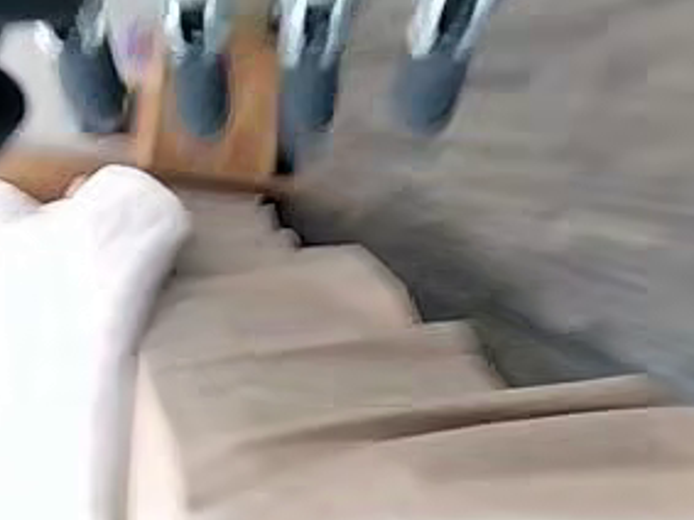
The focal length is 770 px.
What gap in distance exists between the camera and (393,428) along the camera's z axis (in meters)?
0.509

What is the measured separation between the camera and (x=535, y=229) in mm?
1040

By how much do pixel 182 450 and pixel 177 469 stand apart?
0.043 feet

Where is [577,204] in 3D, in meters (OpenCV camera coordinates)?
(0.267, -0.066, 0.976)

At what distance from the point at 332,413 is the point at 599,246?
51.4cm

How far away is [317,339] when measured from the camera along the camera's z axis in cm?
64.9

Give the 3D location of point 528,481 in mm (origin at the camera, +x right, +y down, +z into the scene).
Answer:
(103, 129, 477)

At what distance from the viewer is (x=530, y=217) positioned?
1.050 m

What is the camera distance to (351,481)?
0.467m

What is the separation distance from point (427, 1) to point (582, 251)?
859 millimetres

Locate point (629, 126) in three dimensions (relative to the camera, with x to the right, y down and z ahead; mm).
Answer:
(304, -148, 916)

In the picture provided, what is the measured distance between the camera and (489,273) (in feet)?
3.636

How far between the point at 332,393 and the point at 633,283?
450 millimetres

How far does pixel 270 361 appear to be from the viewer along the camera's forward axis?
1.974ft

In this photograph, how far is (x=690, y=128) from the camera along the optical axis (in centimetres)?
84.1

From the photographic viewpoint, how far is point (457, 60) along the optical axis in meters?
0.145
